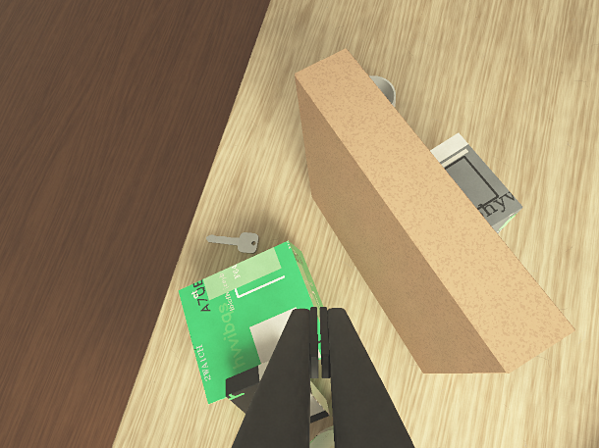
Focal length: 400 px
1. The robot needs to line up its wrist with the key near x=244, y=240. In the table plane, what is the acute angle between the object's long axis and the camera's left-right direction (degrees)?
10 deg.
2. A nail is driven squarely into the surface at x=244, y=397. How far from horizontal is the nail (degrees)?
34 deg.
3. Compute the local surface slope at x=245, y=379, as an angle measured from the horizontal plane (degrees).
33 deg.
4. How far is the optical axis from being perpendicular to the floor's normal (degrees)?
69 deg.
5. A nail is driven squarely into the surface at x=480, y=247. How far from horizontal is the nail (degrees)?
80 deg.
